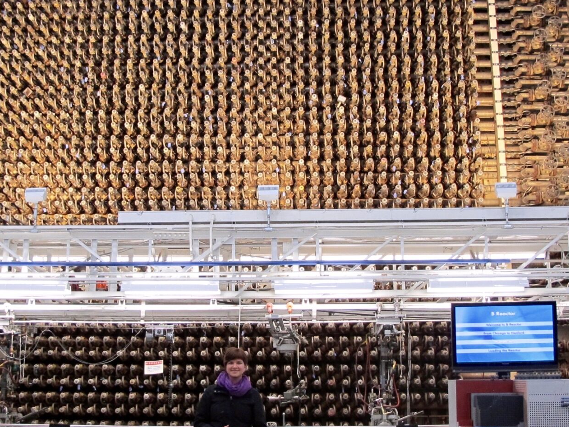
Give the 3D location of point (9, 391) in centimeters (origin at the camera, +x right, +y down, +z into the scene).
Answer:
(-403, 260, 1369)

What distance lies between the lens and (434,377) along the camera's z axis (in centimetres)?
1479

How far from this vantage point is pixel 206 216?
413 inches

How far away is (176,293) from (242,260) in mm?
938

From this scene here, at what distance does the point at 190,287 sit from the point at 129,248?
295cm

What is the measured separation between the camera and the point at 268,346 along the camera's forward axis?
49.1 ft

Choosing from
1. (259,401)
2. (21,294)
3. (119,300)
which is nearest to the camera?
(259,401)

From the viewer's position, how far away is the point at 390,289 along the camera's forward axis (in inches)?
496

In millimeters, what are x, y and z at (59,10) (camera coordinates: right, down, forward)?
(-3999, -3601, 16507)

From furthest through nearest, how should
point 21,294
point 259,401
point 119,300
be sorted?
point 119,300 → point 21,294 → point 259,401

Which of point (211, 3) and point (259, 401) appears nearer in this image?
point (259, 401)

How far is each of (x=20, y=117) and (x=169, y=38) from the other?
2.92 m

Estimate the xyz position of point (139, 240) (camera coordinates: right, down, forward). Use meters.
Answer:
(-1.75, 0.33, 11.27)

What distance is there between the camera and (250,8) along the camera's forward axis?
16207mm

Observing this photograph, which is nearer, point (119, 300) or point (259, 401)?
point (259, 401)

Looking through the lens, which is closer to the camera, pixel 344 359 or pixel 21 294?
pixel 21 294

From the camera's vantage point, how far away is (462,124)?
15566 mm

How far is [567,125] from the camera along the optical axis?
15762 mm

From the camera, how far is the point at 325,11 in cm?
1608

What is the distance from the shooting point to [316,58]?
52.3ft

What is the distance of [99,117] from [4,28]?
100 inches

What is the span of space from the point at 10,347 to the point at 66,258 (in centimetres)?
369

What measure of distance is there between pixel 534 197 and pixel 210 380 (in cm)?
606
